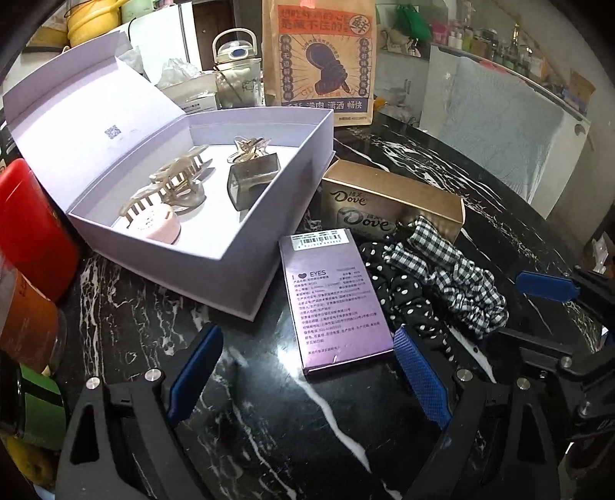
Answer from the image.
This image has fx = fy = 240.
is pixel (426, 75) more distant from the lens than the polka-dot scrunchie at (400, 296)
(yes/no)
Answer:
yes
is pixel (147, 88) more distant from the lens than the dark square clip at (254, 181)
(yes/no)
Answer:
yes
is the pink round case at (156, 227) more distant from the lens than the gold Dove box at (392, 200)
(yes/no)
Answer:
yes
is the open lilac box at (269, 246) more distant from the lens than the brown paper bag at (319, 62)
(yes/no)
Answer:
no
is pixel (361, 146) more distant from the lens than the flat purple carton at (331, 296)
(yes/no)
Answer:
yes
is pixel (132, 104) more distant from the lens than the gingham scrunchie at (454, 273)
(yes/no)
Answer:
yes
